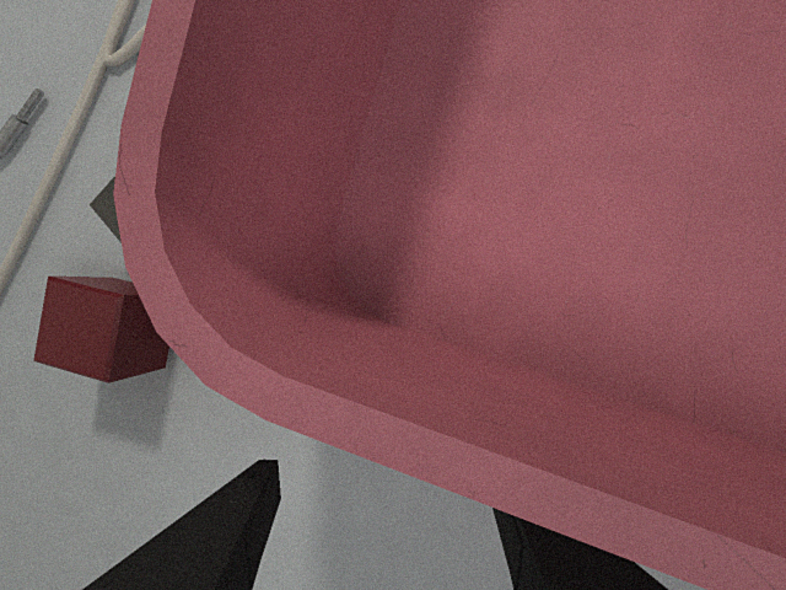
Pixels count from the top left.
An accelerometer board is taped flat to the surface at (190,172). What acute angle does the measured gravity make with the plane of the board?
Approximately 0 deg
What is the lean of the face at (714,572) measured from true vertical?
Approximately 90 deg
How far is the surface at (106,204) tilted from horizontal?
Approximately 0 deg
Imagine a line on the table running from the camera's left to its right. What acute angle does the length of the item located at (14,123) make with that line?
Approximately 47 deg
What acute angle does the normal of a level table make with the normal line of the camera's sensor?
Approximately 10 deg
